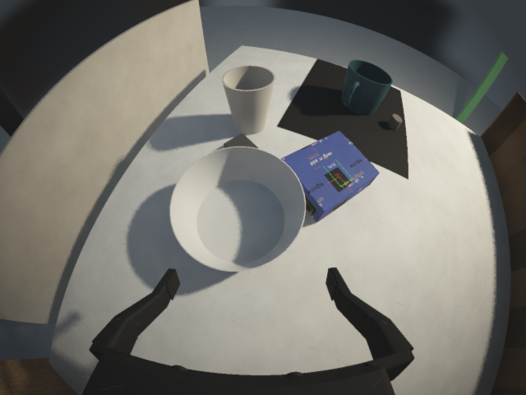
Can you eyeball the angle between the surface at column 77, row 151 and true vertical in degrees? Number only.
0
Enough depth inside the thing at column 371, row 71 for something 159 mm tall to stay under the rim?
no
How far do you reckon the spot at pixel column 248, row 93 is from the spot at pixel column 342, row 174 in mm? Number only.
169
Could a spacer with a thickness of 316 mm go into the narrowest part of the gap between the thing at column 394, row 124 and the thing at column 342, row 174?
no
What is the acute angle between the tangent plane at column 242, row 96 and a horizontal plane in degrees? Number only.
83
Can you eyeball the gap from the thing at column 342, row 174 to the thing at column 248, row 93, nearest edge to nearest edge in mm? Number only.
84
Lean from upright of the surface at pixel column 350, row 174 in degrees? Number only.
90
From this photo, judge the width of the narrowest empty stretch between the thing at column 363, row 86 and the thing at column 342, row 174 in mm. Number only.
88
